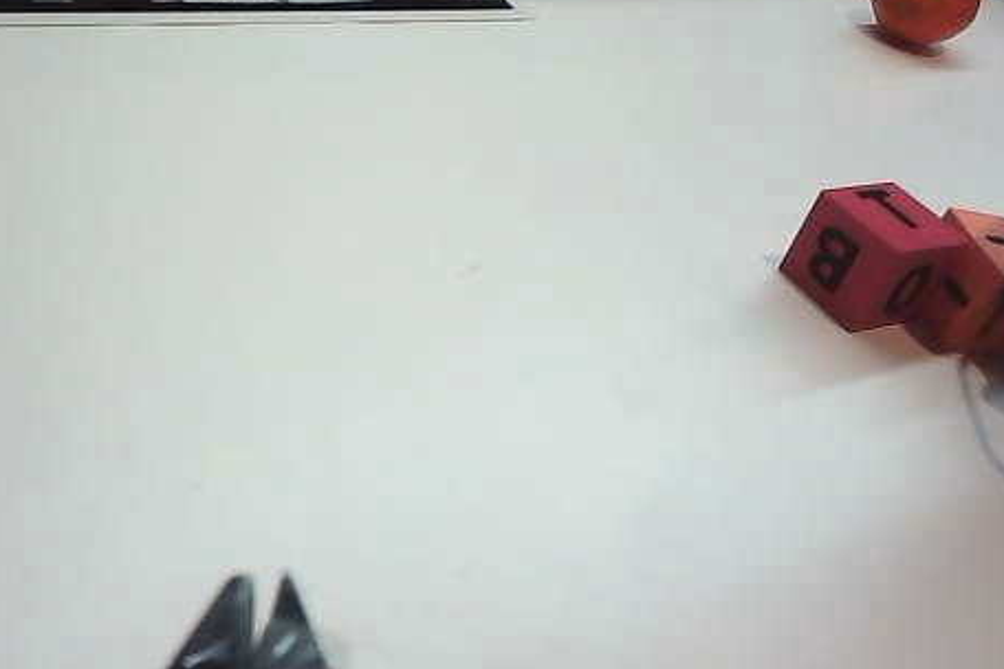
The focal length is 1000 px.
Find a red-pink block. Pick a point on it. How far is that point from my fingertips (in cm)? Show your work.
Where the fingertips would meet: at (262, 616), depth ≈ 9.5 cm
Red-pink block: at (872, 247), depth ≈ 46.7 cm
Ahead = object depth - fingertip depth = 46.7 - 9.5 = 37.2 cm
Right of the fingertips ≈ 24.7 cm
Down from the fingertips ≈ -2.3 cm
Straight-line distance = √(ahead² + right² + down²) = √(37.2² + 24.7² + (-2.3)²) = 44.7 cm
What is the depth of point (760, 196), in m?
0.578
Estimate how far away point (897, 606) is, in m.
0.355
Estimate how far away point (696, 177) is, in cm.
58.3
